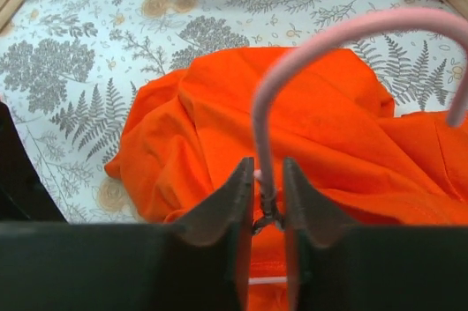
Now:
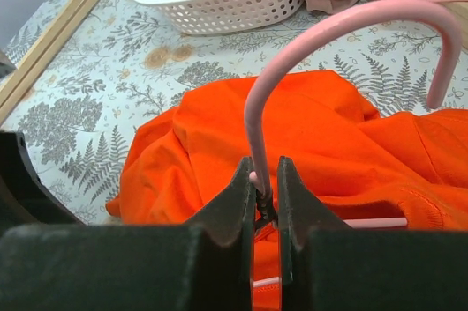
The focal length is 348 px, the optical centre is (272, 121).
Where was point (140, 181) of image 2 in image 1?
[143, 147]
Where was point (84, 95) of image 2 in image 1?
[73, 39]
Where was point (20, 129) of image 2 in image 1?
[1, 70]
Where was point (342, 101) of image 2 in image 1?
[360, 89]
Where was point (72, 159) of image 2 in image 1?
[63, 110]
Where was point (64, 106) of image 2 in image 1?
[50, 48]
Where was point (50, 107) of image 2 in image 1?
[34, 47]
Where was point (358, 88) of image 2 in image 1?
[374, 70]
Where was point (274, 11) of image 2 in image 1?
out of view
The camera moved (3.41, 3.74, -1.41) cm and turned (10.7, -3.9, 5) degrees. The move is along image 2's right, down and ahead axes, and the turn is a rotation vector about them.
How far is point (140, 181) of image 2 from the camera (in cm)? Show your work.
Same point in image 1: (143, 147)
Lens distortion: small
Corrected for the turn = (143, 147) rotated by (-10.7, 3.9, -5) degrees = (171, 223)
Parallax in y = 223 - 181 = 42 px
Pixels from centre = 223 - 121 = 102 px
Depth = (focal length × move down - pixels from centre × move ahead) / parallax = (348 × 3.74 - 102 × (-1.41)) / 42 = (1301.52 - (-143.82)) / 42 = 1445.34 / 42 = 34.4 cm
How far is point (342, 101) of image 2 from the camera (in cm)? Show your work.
Same point in image 1: (360, 89)
Lens distortion: small
Corrected for the turn = (360, 89) rotated by (-10.7, 3.9, -5) degrees = (385, 145)
Parallax in y = 145 - 101 = 44 px
Pixels from centre = 145 - 121 = 24 px
Depth = (focal length × move down - pixels from centre × move ahead) / parallax = (348 × 3.74 - 24 × (-1.41)) / 44 = (1301.52 - (-33.84)) / 44 = 1335.36 / 44 = 30.3 cm
